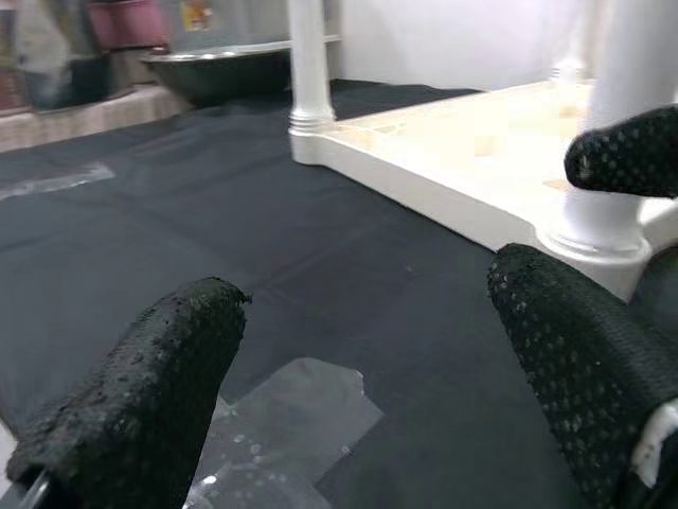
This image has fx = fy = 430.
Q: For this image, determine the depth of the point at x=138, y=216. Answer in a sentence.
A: From the viewpoint of this photo, the point at x=138, y=216 is 34.7 centimetres away.
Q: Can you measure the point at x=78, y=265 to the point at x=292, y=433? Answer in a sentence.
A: The straight-line distance between the point at x=78, y=265 and the point at x=292, y=433 is 20.4 centimetres.
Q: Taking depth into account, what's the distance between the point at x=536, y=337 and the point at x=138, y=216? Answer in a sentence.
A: Measured point to point, the point at x=536, y=337 and the point at x=138, y=216 are 33.9 centimetres apart.
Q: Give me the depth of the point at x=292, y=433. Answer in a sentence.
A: The distance from the camera to the point at x=292, y=433 is 16.4 centimetres.
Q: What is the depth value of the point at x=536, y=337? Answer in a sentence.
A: From where the picture was taken, the point at x=536, y=337 is about 7.8 centimetres away.
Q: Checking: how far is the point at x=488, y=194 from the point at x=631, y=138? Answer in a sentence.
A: From the point at x=488, y=194 to the point at x=631, y=138 it is 15.4 centimetres.
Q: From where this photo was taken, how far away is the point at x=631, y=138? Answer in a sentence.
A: From the lens, the point at x=631, y=138 is about 13.0 centimetres away.
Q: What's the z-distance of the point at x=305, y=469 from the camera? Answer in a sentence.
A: Judging by eye, the point at x=305, y=469 is 15.1 centimetres from the camera.
